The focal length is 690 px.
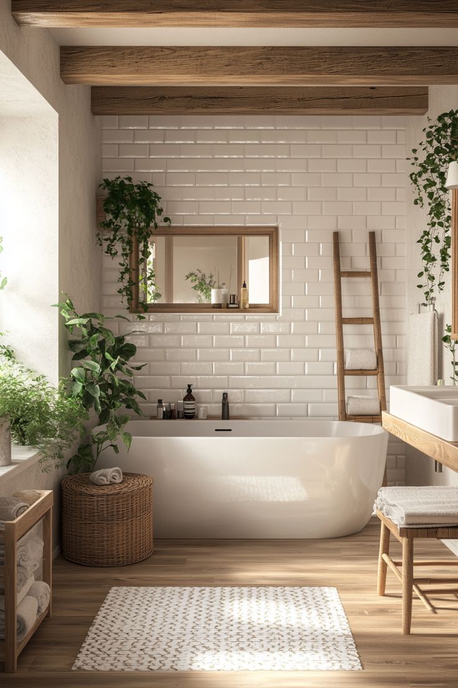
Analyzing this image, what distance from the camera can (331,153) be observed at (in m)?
5.44

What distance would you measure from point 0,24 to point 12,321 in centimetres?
164

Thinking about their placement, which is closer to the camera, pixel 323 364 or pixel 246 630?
pixel 246 630

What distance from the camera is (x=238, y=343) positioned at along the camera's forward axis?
18.0 ft

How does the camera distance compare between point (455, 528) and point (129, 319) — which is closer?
point (455, 528)

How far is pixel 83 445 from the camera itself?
14.2ft

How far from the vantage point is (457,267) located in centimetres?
335

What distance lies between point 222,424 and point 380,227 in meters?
1.99

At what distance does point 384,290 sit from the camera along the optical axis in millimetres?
5520

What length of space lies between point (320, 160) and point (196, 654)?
3.85 m

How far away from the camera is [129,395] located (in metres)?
4.33

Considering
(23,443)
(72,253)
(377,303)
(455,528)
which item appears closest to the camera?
(455,528)

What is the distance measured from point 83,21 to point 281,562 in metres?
3.01

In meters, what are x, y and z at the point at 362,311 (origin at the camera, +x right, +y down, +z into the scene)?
(1.06, -0.26, 5.50)

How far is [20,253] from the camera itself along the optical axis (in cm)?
399

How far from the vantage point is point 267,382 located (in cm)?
547

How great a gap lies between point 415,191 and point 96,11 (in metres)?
2.93

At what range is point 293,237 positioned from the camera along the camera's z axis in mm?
5453

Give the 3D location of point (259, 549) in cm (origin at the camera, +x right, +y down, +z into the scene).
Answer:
(19, 126, 424)

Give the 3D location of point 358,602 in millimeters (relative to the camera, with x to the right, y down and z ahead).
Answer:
(638, 1269, 3400)

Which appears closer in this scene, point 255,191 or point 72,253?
point 72,253

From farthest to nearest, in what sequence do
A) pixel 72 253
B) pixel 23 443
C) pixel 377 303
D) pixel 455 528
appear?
pixel 377 303 > pixel 72 253 > pixel 23 443 > pixel 455 528

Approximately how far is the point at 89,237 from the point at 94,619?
273 cm
